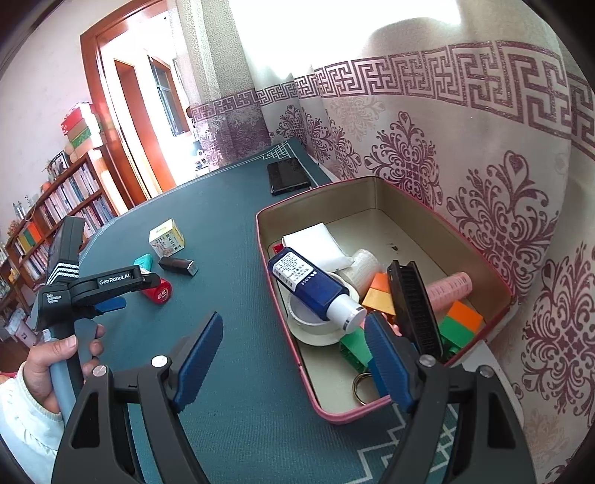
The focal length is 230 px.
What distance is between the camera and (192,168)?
9.549 ft

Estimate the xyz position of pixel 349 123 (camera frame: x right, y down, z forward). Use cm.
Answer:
(7.7, -17.9, 27.1)

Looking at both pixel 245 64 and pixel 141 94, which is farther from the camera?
pixel 141 94

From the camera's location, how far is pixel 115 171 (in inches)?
43.88

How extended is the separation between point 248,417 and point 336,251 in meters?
0.170

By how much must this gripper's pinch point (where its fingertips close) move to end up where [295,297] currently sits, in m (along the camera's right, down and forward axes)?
(0.001, -0.003, 0.049)

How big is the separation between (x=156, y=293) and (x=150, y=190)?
1.472 metres

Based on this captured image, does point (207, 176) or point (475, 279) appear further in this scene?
point (207, 176)

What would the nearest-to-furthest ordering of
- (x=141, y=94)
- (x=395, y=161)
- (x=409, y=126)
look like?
(x=409, y=126) < (x=395, y=161) < (x=141, y=94)

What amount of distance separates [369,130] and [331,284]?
0.215 metres

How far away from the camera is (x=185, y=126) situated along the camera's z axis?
358.9 cm

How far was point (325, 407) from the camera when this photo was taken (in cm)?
15.2

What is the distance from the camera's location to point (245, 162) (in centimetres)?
62.1

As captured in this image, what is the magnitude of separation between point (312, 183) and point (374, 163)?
0.168 metres

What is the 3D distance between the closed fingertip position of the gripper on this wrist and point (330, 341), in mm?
60

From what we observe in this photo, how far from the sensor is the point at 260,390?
177 millimetres

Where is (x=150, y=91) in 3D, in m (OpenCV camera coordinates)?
(-1.733, -1.984, 1.829)

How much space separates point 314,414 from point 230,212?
0.370 metres

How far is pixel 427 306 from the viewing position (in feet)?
0.512

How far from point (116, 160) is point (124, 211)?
14.41 inches

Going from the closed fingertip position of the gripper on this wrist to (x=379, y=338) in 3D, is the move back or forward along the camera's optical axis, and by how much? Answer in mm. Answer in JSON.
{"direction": "back", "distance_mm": 39}

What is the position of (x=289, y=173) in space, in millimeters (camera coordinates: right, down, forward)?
(-8, -175, 471)

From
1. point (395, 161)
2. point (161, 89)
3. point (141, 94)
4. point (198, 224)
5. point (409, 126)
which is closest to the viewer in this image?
point (409, 126)

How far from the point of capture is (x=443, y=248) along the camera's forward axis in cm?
20.9

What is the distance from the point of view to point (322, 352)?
0.189 meters

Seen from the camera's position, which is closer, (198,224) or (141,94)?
(198,224)

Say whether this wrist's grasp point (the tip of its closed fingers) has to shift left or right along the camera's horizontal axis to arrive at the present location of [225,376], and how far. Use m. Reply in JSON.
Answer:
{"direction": "left", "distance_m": 0.067}
